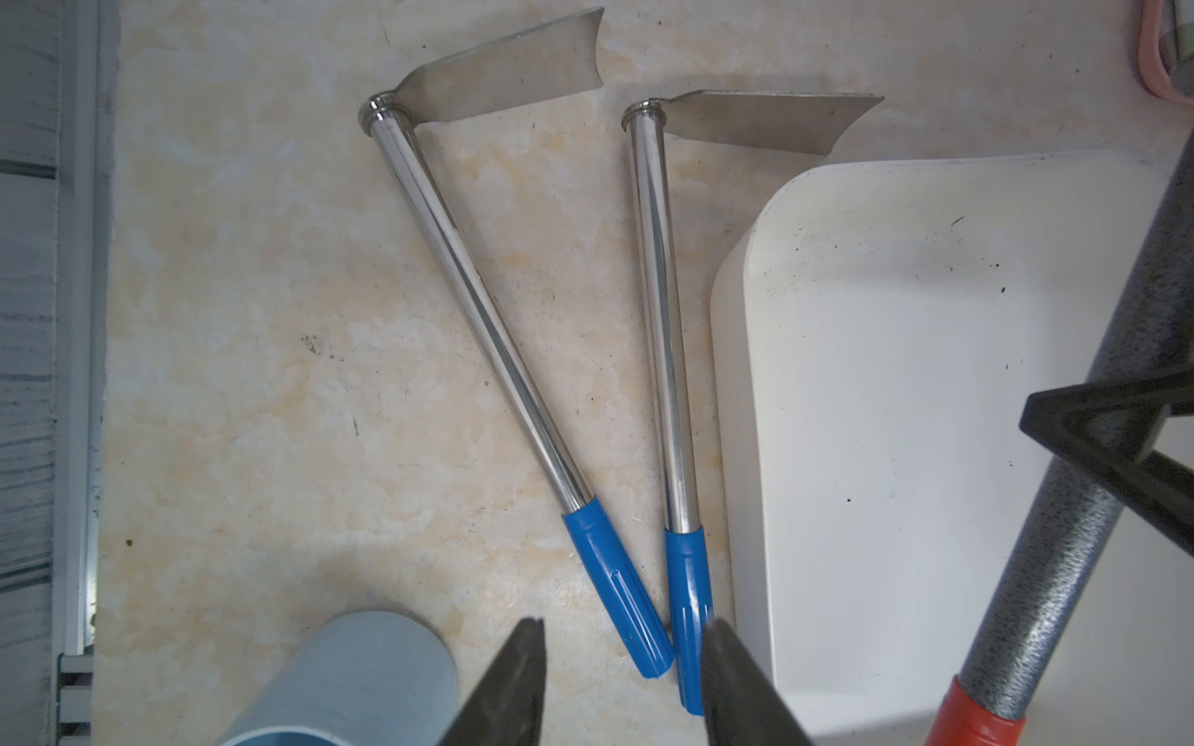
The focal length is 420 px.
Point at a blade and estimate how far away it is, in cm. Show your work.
Position in the image: (536, 66)
Endpoints: (404, 105), (595, 48)
Apparent size = √((595 - 404)² + (105 - 48)²) = 199 px
Real size ≈ 11.0 cm
Distance = focal length × real size / apparent size = 420 × 11.0 / 199 = 23.2 cm
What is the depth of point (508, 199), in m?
0.260
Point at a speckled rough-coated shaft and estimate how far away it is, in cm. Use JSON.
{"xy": [1071, 519], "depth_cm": 14.8}
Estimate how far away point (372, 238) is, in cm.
25.2
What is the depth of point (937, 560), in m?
0.289
